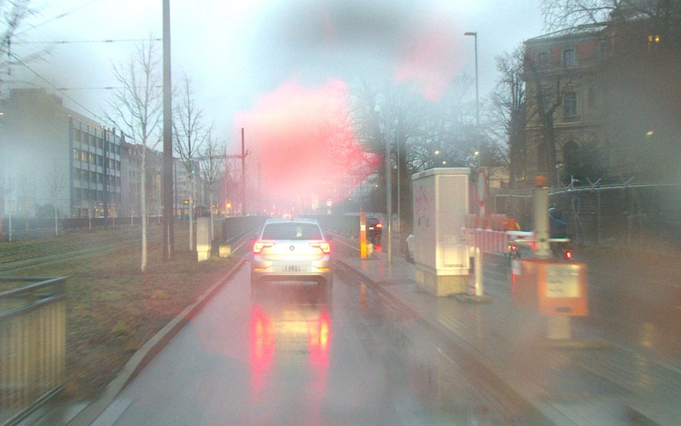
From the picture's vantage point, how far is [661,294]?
3969 mm

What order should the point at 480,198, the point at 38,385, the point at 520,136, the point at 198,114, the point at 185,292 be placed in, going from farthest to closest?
the point at 198,114, the point at 185,292, the point at 480,198, the point at 520,136, the point at 38,385

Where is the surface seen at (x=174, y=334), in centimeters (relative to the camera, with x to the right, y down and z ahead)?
(-200, 140, 884)

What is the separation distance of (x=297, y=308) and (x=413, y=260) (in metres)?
2.66

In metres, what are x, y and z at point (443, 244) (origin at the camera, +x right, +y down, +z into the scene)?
(1.79, 0.52, 12.85)

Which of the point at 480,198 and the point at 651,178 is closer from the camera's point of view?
the point at 651,178

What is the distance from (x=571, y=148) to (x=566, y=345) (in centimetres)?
384

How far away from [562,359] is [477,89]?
468cm

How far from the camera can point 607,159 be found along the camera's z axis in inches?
170

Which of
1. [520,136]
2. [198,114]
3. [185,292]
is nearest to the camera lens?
[520,136]

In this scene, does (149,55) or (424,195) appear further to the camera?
(149,55)

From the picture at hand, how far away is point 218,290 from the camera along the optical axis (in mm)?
14021

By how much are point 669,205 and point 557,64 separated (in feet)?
3.29

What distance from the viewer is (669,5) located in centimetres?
419

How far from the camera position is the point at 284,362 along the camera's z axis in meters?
14.1

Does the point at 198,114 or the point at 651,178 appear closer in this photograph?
the point at 651,178

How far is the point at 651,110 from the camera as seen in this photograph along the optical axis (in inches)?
170

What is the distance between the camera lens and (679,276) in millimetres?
4266

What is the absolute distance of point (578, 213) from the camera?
14.9 feet

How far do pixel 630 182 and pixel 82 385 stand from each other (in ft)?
15.0

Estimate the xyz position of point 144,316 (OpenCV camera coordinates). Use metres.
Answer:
(-2.71, 1.36, 10.13)

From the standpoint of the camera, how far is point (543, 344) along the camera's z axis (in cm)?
786

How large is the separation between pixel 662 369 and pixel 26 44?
806 centimetres
